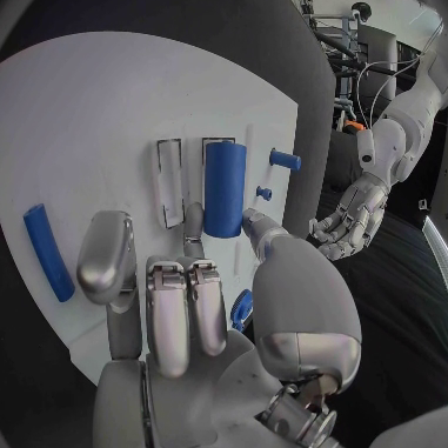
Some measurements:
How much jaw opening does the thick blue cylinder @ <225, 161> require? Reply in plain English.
To fit around the thick blue cylinder @ <225, 161>, the fingers should spread 3.0 cm.
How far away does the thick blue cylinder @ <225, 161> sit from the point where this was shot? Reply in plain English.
Seen from the camera, the thick blue cylinder @ <225, 161> lies at a depth of 11.2 cm.
